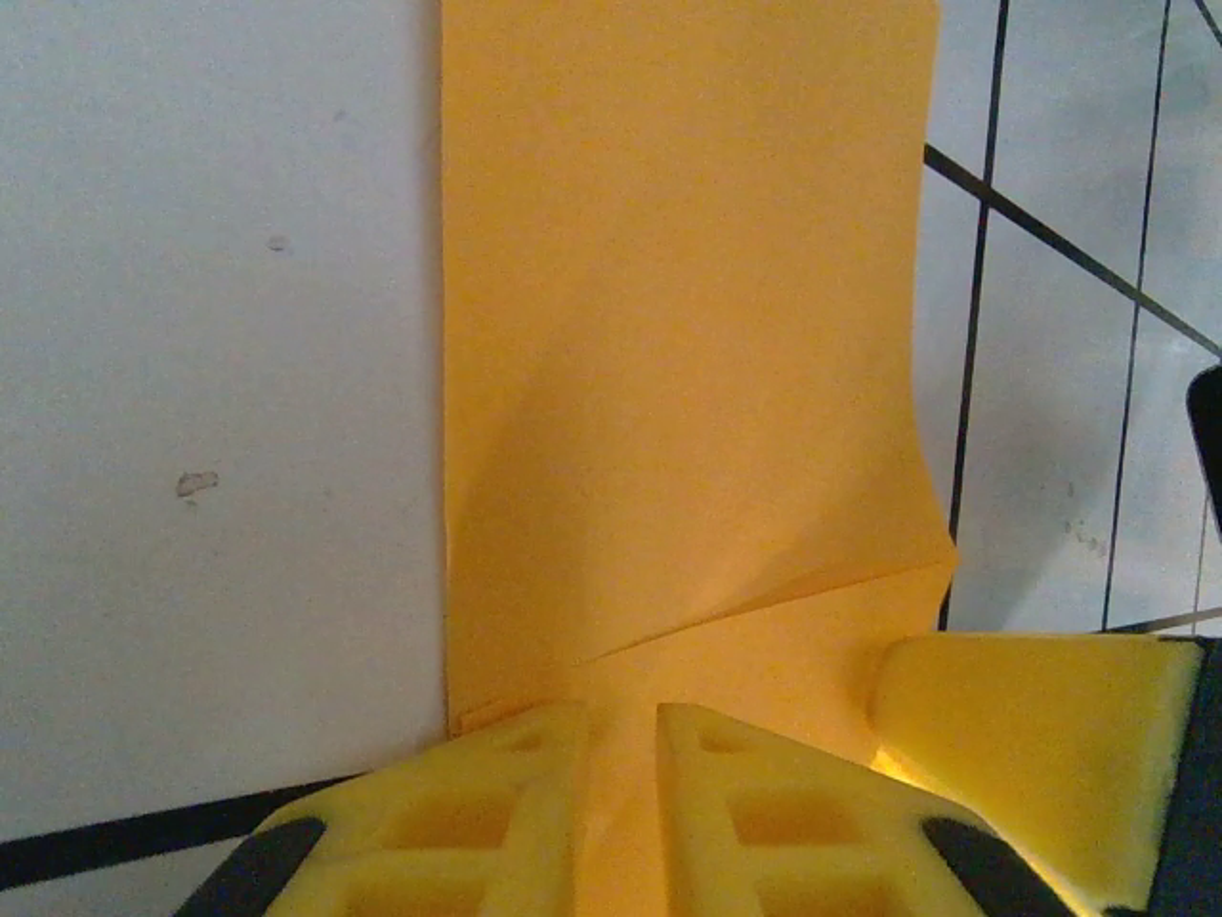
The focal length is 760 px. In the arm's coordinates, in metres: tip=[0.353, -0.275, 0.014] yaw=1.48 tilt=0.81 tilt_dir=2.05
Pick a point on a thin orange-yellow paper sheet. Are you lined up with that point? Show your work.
Thin orange-yellow paper sheet: pixel (694, 516)
Spot straight below the gripper: (598, 728)
Error right in the image ≈ 0.017 m
Error up in the image ≈ 0.027 m
Image right, in the arm's axes = (cos(yaw), sin(yaw)) = (cos(1.48), sin(1.48)) = (0.091, 0.996)
Image up, in the arm's axes = (-sin(yaw), cos(yaw)) = (-0.996, 0.091)
Move = error right * image right + error up * image up = 0.017 * (0.091, 0.996) + 0.027 * (-0.996, 0.091) = (-0.025, 0.019) m
Target = tip + move = (0.353, -0.275) + (-0.025, 0.019) = (0.328, -0.256) m
Length of the move = sqrt((-0.025)^2 + 0.019^2) = 0.031 m
Lined up (within 0.02 m)? 0.031 >= 0.02, so no
